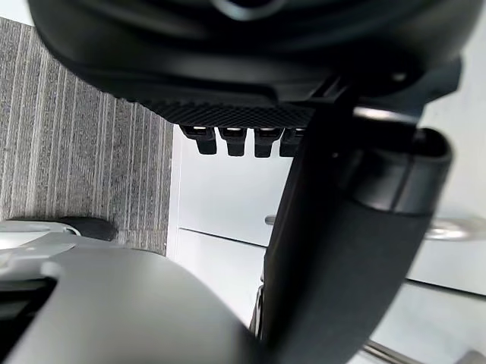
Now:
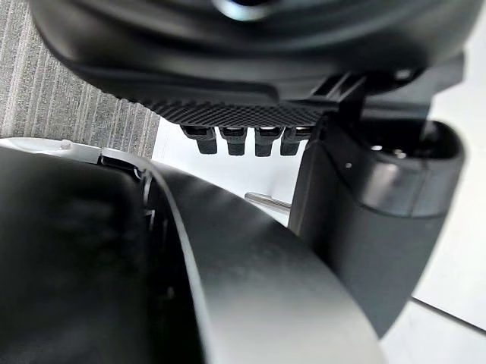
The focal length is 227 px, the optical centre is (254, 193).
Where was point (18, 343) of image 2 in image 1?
out of view
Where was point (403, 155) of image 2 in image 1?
moved
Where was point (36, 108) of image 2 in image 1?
[55, 185]
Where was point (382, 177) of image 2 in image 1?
moved
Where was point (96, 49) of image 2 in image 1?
on the gripper
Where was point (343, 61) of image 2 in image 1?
on the gripper
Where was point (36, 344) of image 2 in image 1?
out of view
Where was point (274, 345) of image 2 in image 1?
out of view
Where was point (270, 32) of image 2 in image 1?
on the gripper
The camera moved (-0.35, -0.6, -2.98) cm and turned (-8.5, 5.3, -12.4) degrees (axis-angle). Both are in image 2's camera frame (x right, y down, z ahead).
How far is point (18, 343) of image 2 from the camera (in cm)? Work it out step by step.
Match in image 1: out of view, so can't triangulate
Depth ≈ 4.4 cm
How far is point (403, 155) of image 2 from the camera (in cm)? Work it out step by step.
Match in image 1: it moved, so can't triangulate
Depth ≈ 5.3 cm
